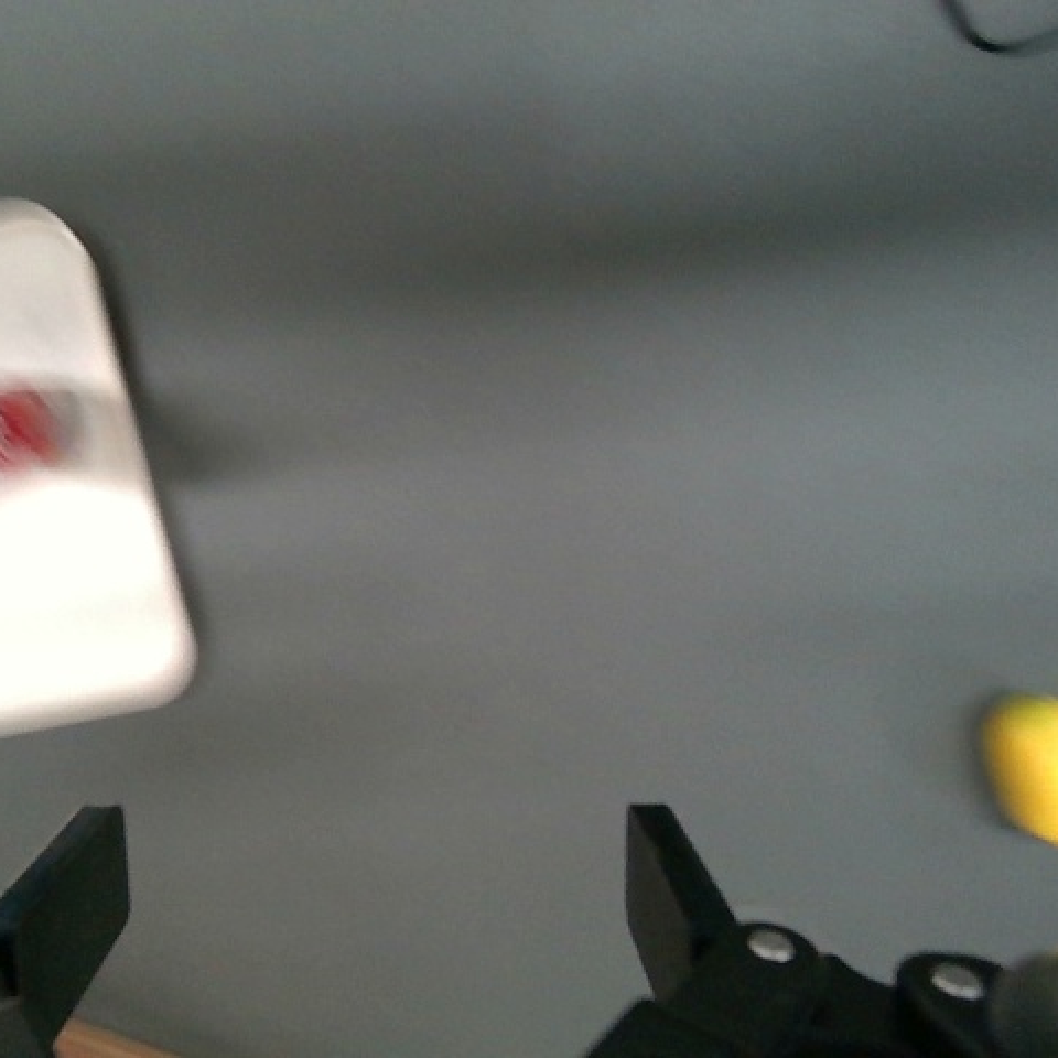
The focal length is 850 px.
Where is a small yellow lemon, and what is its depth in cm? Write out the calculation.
Pixel: (1050, 772)
Endpoints: (1044, 695), (1044, 840)
Apparent size = 840 - 695 = 145 px
Actual size ≈ 7.5 cm
Distance from the camera = focal length × actual size / apparent size = 850 × 7.5 / 145 = 44.0 cm
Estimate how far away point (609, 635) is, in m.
0.46
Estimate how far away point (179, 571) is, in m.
0.47
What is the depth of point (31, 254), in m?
0.44
